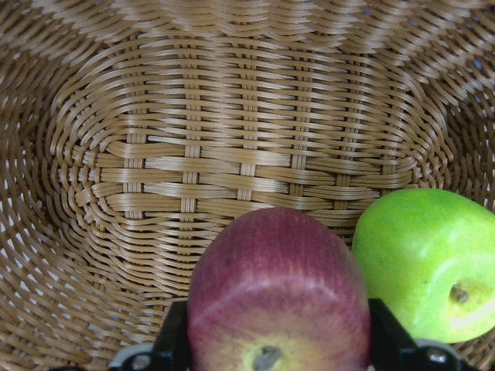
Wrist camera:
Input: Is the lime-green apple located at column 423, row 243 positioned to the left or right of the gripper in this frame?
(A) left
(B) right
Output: B
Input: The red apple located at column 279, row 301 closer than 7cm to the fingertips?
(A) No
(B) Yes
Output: B
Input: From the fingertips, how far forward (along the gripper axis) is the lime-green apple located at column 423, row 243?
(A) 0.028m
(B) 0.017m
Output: B
